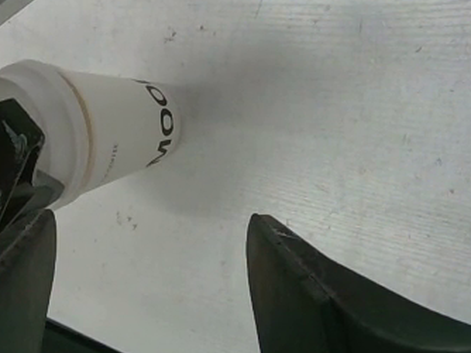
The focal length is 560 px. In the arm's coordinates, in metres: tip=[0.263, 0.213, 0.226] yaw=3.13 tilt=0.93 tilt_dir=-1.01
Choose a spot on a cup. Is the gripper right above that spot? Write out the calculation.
Cup: at (112, 124)
Where the gripper would land: (373, 148)
Offset right in the picture ≈ -0.129 m
Offset up in the picture ≈ 0.014 m
Picture right, in the arm's axes = (cos(yaw), sin(yaw)) = (cos(3.13), sin(3.13)) = (-1.000, 0.012)
Picture up, in the arm's axes = (-sin(yaw), cos(yaw)) = (-0.012, -1.000)
Move = offset right · picture right + offset up · picture up = -0.129 · (-1.000, 0.012) + 0.014 · (-0.012, -1.000) = (0.129, -0.016) m
Goal = tip + move = (0.263, 0.213) + (0.129, -0.016) = (0.392, 0.197) m
Distance to move = √(0.129² + (-0.016)²) = 0.130 m
Lined up (within 0.02 m)? 0.130 ≥ 0.02, so no
